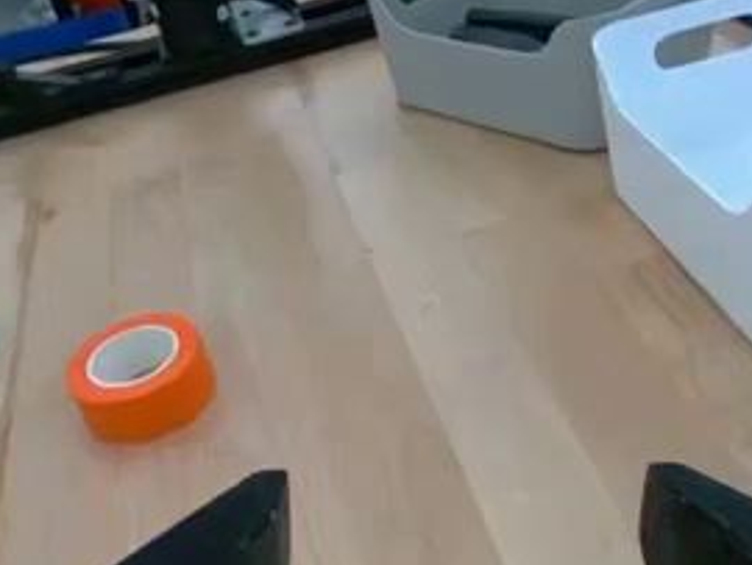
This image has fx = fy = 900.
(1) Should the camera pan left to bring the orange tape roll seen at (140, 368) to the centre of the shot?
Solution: Yes
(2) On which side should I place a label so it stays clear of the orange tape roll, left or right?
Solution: Right
